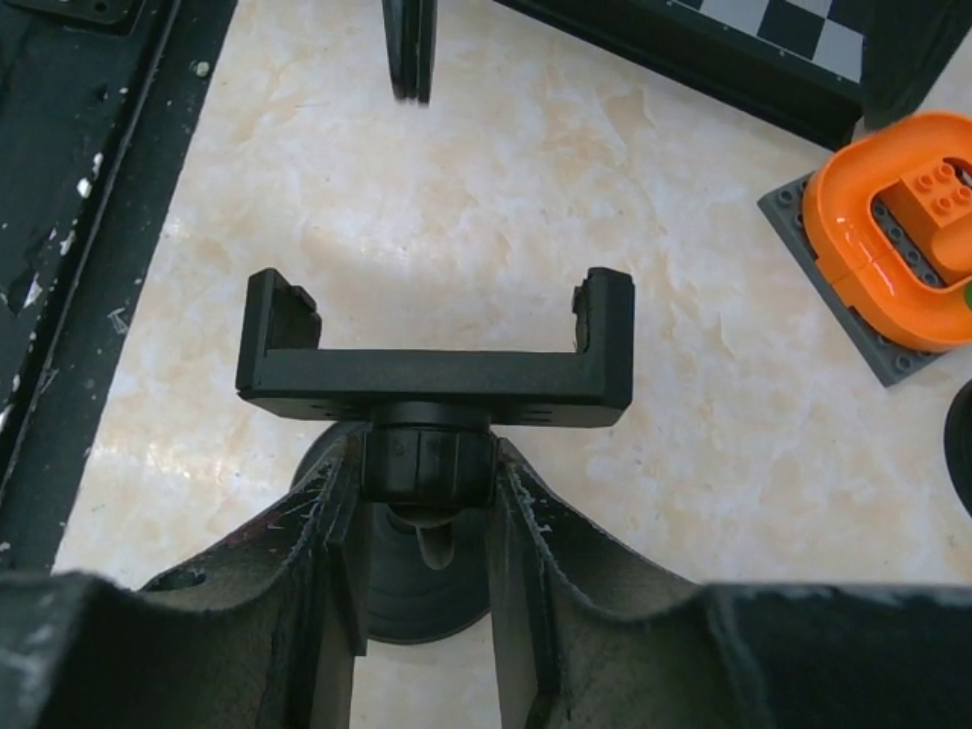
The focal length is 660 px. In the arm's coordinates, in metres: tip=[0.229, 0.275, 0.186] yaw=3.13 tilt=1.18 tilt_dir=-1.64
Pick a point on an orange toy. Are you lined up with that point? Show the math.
Orange toy: pixel (943, 170)
Going straight down, the gripper lands at: (428, 459)
Error right in the picture ≈ 0.311 m
Error up in the picture ≈ 0.194 m
Picture right, in the arm's axes = (cos(yaw), sin(yaw)) = (cos(3.13), sin(3.13)) = (-1.000, 0.012)
Picture up, in the arm's axes = (-sin(yaw), cos(yaw)) = (-0.012, -1.000)
Move = error right * picture right + error up * picture up = 0.311 * (-1.000, 0.012) + 0.194 * (-0.012, -1.000) = (-0.313, -0.190) m
Target = tip + move = (0.229, 0.275) + (-0.313, -0.190) = (-0.084, 0.085) m
Length of the move = sqrt((-0.313)^2 + (-0.190)^2) = 0.366 m
Lined up (within 0.02 m)? 0.366 >= 0.02, so no
